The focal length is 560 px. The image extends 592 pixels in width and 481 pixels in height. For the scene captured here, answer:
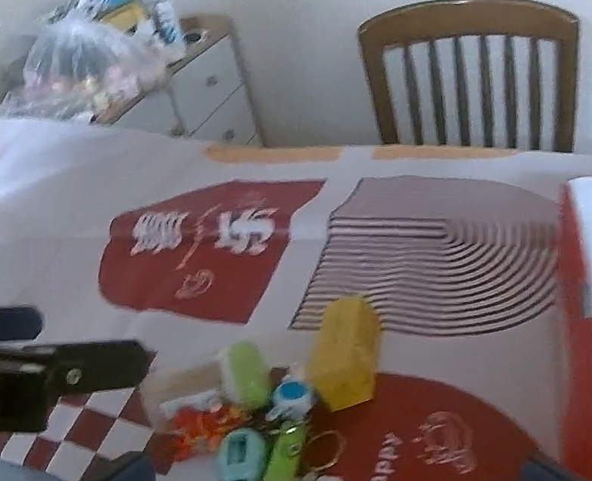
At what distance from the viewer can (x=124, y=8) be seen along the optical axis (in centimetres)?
108.2

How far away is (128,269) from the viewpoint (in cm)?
54.8

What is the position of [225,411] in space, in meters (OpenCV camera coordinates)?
(-0.045, 0.106, 0.341)

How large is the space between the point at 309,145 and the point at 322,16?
1.121ft

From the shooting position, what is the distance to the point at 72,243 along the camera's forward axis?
2.045 feet

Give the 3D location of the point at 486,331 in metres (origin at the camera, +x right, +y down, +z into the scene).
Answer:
(0.133, 0.062, 0.374)

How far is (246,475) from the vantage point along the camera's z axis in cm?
31.1

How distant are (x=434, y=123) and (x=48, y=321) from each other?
37.83 inches

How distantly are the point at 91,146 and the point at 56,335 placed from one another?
15.52 inches

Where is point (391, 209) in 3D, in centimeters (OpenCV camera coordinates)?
(8.8, -2.9, 52.1)

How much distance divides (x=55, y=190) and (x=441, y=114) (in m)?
0.82

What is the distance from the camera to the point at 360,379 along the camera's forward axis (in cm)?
33.8

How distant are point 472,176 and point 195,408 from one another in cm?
35.5

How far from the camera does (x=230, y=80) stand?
128.5cm

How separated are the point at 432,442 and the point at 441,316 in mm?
109

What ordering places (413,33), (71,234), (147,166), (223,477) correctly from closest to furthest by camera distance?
(223,477), (71,234), (147,166), (413,33)

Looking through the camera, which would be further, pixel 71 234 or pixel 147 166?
pixel 147 166

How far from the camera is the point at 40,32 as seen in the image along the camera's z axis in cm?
89.5

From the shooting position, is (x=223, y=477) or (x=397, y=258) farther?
(x=397, y=258)

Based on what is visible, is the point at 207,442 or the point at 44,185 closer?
the point at 207,442

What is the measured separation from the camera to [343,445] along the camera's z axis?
32.4cm

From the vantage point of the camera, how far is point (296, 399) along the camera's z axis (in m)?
0.34

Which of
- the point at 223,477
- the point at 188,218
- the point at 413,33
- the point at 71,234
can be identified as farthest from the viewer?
the point at 413,33
